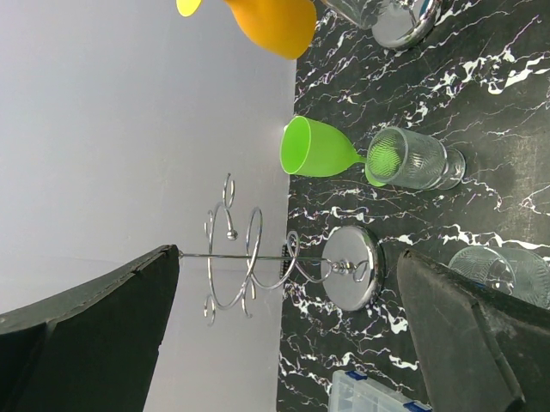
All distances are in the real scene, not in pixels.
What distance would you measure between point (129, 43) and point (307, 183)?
1.463 feet

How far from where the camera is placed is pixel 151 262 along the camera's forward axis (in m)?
0.125

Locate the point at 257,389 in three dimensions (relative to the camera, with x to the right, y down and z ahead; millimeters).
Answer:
(-38, 400, 805)

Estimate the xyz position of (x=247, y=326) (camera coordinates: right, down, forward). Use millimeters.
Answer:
(-60, 261, 805)

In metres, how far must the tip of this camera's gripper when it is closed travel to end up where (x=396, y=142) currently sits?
0.335

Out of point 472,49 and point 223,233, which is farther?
point 223,233

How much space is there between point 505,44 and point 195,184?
22.70 inches

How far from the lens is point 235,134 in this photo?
2.696 feet

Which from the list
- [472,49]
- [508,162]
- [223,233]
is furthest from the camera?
[223,233]

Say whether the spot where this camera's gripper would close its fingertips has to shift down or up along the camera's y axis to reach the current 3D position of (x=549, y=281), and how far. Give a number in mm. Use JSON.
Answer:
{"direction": "down", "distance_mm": 48}

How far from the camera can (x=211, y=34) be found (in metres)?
0.811

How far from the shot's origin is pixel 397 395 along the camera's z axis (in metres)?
0.506

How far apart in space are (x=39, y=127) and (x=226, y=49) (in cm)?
40.3

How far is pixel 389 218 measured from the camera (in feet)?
1.885

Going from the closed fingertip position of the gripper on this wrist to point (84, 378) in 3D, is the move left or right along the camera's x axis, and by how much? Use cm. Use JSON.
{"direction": "left", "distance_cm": 4.8}

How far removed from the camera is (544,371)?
0.061 m

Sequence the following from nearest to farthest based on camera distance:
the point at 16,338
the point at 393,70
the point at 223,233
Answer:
1. the point at 16,338
2. the point at 393,70
3. the point at 223,233

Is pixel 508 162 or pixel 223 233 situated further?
pixel 223 233

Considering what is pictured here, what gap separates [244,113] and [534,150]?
1.920ft

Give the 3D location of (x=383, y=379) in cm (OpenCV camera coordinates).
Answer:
(16.4, 26.3, 54.9)

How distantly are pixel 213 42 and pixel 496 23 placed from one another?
0.562 metres

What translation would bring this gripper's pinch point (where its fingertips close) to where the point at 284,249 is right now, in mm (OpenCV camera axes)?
(19, 80, 700)

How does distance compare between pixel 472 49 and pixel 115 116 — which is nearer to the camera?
pixel 472 49

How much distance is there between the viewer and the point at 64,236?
0.659 metres

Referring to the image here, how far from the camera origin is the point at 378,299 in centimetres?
57.6

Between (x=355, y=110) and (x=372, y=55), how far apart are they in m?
0.098

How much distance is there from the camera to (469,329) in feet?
0.286
